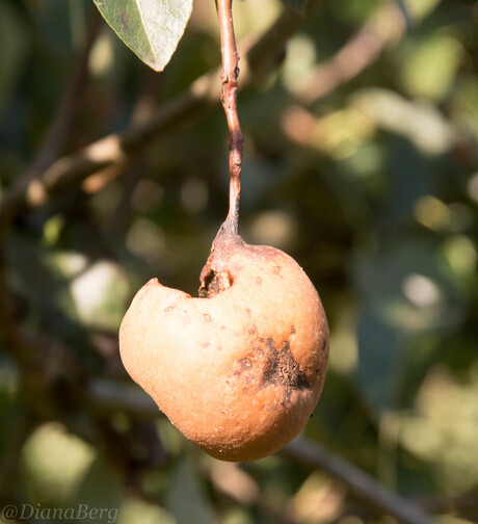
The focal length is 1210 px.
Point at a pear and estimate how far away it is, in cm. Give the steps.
Location: (232, 350)
Edges: (232, 461), (234, 234)
Apparent size = √((234 − 232)² + (461 − 234)²) = 227 px
Physical size ≈ 6.2 cm
Depth = focal length × physical size ÷ apparent size = 1210 × 6.2 ÷ 227 = 33.0 cm
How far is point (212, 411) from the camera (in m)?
0.326
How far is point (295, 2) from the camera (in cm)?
41.6
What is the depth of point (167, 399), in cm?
33.1
